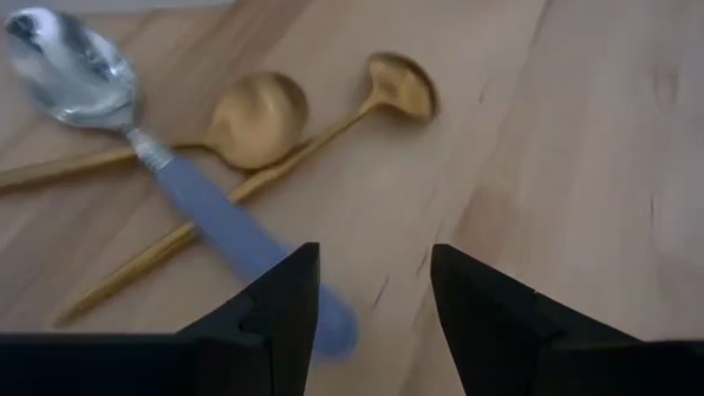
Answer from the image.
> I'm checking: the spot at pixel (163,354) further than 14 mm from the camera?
Yes.
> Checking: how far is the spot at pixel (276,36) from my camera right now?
Depth: 174 mm.
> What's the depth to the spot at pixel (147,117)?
147 mm.
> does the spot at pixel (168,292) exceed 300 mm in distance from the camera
No.
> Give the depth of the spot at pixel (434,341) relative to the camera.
About 145 mm from the camera.
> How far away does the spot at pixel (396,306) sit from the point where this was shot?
About 146 mm.
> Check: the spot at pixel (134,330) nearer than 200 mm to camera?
Yes.
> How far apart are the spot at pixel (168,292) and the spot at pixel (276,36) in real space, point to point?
Around 119 mm, point to point.
